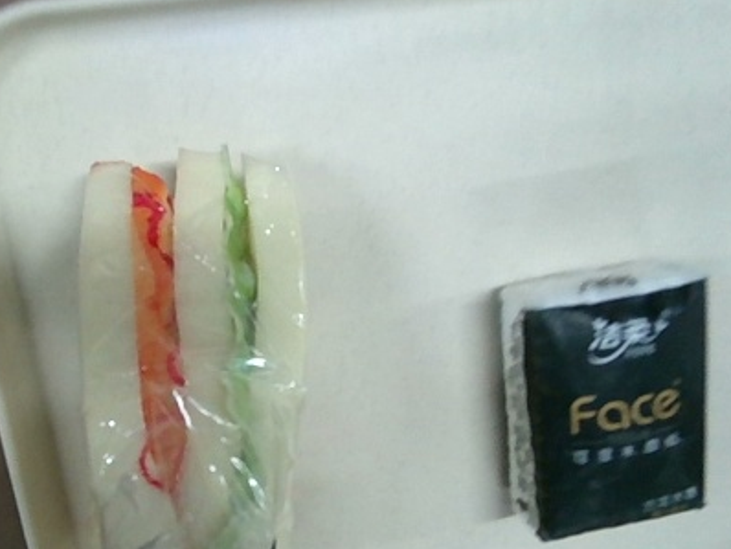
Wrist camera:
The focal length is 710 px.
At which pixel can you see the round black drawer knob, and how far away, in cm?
I don't see any round black drawer knob in this image.
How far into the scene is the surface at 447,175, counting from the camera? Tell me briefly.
Close to 21.2 cm.
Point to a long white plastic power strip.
I can't spot any long white plastic power strip.
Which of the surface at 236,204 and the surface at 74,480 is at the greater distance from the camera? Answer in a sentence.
I'd go with the surface at 74,480.
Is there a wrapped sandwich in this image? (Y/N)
Y
